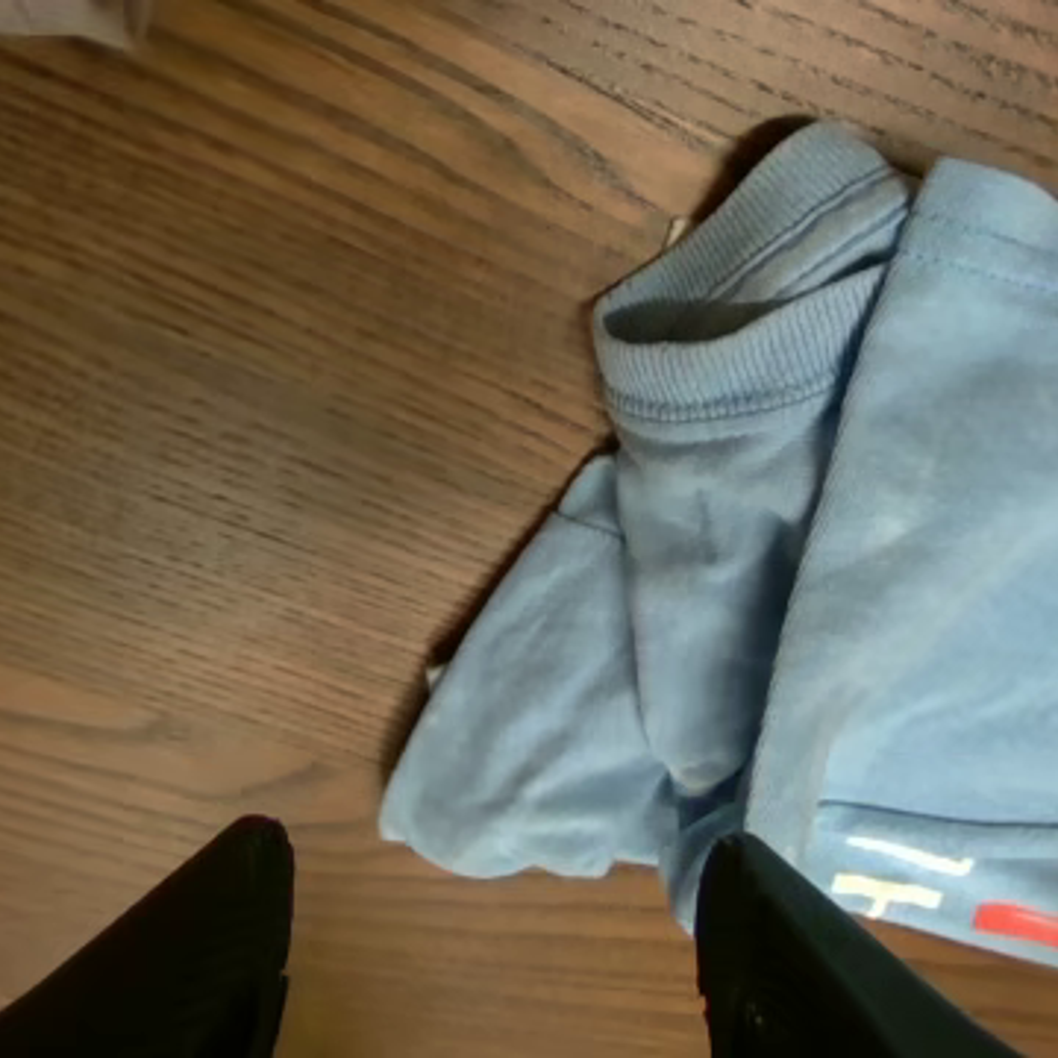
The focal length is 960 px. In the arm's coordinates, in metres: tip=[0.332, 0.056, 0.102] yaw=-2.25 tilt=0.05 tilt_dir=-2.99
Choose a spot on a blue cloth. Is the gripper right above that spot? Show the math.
Blue cloth: pixel (959, 615)
Going straight down, the gripper lands at: (478, 436)
Error right in the image ≈ 0.099 m
Error up in the image ≈ -0.033 m
Image right, in the arm's axes = (cos(yaw), sin(yaw)) = (cos(-2.25), sin(-2.25)) = (-0.628, -0.778)
Image up, in the arm's axes = (-sin(yaw), cos(yaw)) = (0.778, -0.628)
Move = error right * image right + error up * image up = 0.099 * (-0.628, -0.778) + (-0.033) * (0.778, -0.628) = (-0.088, -0.056) m
Target = tip + move = (0.332, 0.056) + (-0.088, -0.056) = (0.244, 0.000) m
Length of the move = sqrt((-0.088)^2 + (-0.056)^2) = 0.104 m
Lined up (within 0.02 m)? 0.104 >= 0.02, so no
